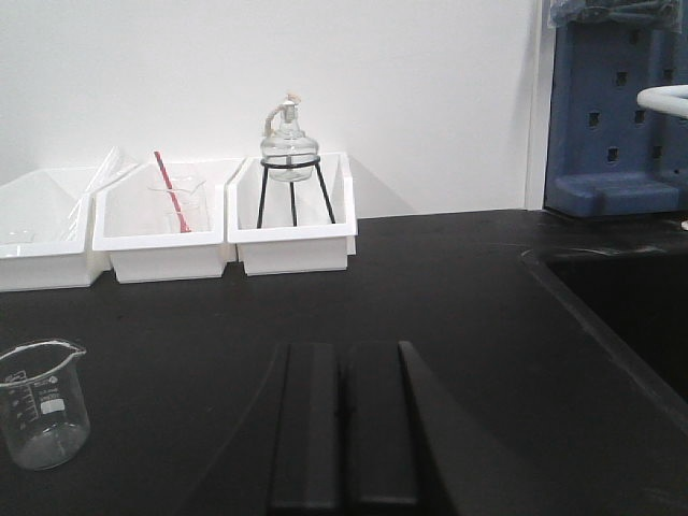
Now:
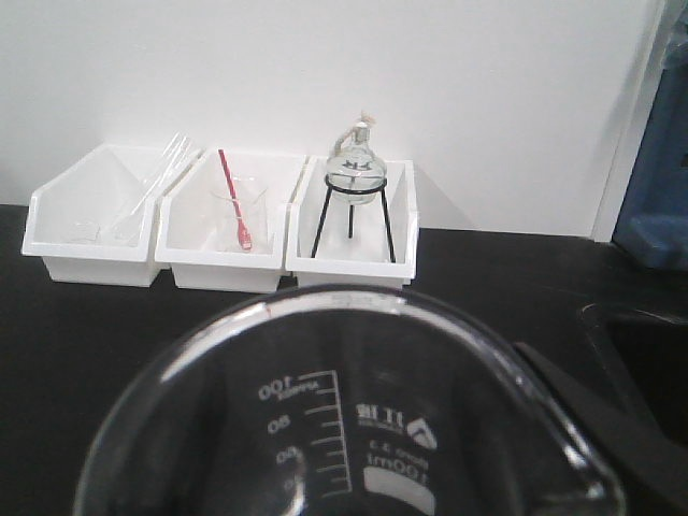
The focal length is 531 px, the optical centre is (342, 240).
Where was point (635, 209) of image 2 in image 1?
[558, 171]
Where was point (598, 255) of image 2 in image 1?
[532, 218]
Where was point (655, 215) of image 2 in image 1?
[577, 174]
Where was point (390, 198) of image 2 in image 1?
[329, 186]
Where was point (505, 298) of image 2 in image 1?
[449, 255]
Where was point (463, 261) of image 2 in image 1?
[407, 236]
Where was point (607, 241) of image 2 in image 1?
[540, 208]
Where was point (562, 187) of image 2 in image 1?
[489, 161]
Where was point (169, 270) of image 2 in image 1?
[111, 270]
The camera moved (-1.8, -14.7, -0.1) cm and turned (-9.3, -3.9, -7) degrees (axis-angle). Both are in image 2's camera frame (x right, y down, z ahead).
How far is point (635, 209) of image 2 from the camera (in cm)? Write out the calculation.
In image 1: (558, 171)
Lens distortion: small
Corrected for the turn = (558, 171) rotated by (9.3, 3.9, 7) degrees = (622, 109)
Shift in y = 109 - 209 = -100 px
Pixels from centre = 109 - 240 = -131 px
Depth = (focal length * move down - pixels from centre * move ahead) / shift = (531 * (-14.7) - (-131) * (-0.1)) / (-100) = (-7805.7 - 13.1) / (-100) = -7818.8 / (-100) = 78.2 cm
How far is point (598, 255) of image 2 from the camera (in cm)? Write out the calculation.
In image 1: (532, 218)
Lens distortion: small
Corrected for the turn = (532, 218) rotated by (9.3, 3.9, 7) degrees = (584, 156)
Shift in y = 156 - 255 = -99 px
Pixels from centre = 156 - 240 = -84 px
Depth = (focal length * move down - pixels from centre * move ahead) / shift = (531 * (-14.7) - (-84) * (-0.1)) / (-99) = (-7805.7 - 8.4) / (-99) = -7814.1 / (-99) = 78.9 cm
